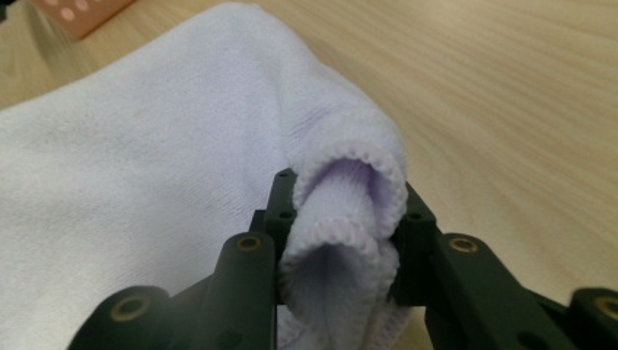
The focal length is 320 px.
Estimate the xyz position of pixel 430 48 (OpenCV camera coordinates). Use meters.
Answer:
(0.068, -0.070, 0.175)

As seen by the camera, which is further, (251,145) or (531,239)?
(251,145)

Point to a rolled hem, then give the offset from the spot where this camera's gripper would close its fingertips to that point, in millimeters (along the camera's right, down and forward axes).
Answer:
[343, 234], offset (-2, 6, -46)

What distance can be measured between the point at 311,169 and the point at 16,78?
1.213ft

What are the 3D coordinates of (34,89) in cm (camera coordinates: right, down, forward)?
(-24.6, -7.6, 28.3)

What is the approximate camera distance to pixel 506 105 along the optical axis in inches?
5.80

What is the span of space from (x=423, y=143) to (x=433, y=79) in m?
0.040

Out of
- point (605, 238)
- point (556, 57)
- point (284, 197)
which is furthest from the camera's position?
point (556, 57)

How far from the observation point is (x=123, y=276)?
0.124 m

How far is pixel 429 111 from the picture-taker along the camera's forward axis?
15.7 centimetres

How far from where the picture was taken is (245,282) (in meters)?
0.058

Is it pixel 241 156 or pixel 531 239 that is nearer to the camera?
pixel 531 239

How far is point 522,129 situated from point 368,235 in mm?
114

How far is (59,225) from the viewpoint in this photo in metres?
0.136

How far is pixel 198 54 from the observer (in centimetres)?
17.9

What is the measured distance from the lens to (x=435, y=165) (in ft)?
0.471

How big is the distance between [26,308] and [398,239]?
0.143m

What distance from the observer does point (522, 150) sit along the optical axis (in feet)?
0.445
